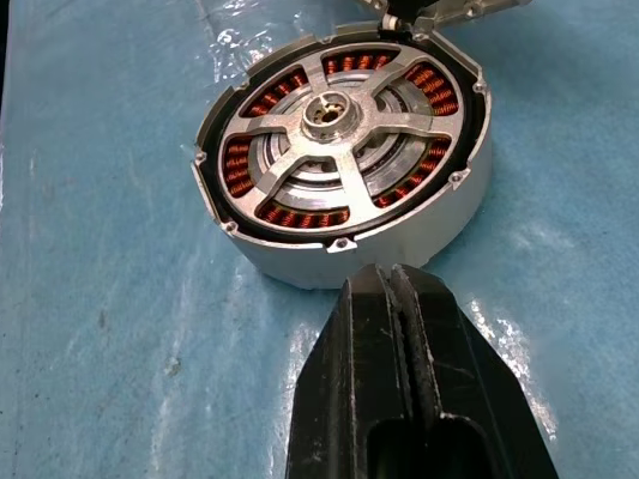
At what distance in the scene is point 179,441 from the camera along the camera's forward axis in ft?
0.460

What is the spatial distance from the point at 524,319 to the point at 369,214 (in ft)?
0.173

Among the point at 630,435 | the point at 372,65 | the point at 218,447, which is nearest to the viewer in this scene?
the point at 630,435

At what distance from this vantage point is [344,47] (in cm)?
16.6

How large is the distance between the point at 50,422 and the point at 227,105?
12.0 centimetres

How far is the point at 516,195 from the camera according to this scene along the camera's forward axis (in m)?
0.151

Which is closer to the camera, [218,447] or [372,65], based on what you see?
[218,447]

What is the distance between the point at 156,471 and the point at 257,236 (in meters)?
0.074

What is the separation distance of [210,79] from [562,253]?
175mm

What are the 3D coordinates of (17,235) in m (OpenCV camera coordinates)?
(-0.133, -0.002, 0.210)

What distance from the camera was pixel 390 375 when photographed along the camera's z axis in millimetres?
64

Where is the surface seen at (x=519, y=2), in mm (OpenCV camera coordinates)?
(64, -76, 147)

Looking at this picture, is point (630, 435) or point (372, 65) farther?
point (372, 65)

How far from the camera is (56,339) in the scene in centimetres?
17.3

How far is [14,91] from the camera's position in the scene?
0.279m

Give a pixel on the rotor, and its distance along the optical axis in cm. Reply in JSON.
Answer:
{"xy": [335, 127], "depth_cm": 14.2}

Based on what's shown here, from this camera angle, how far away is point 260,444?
0.438 feet

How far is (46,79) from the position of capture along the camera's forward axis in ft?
0.902
